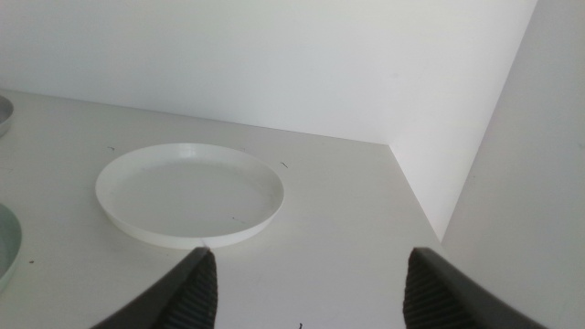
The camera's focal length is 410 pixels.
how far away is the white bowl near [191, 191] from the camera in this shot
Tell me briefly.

45.1 cm, roughly.

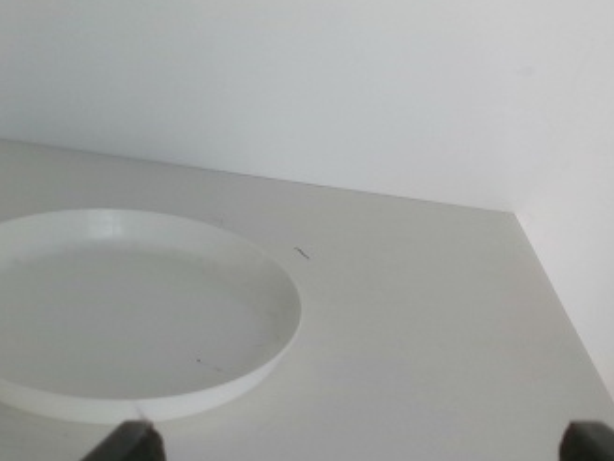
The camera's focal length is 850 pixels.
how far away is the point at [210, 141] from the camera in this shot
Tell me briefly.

64.2 cm, roughly.

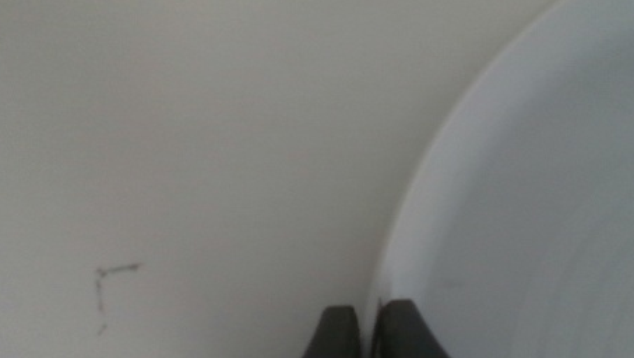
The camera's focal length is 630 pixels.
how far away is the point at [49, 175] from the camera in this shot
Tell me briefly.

13.7 cm, roughly.

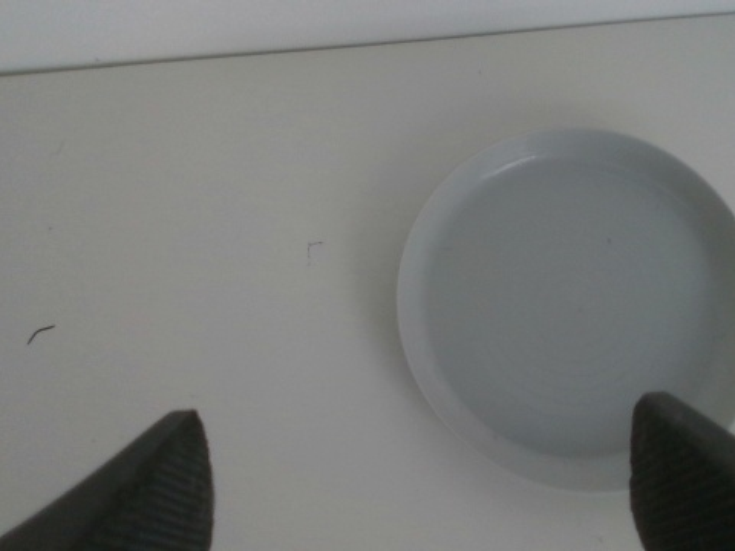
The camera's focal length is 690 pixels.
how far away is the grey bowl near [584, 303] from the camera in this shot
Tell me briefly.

37.0 cm, roughly.

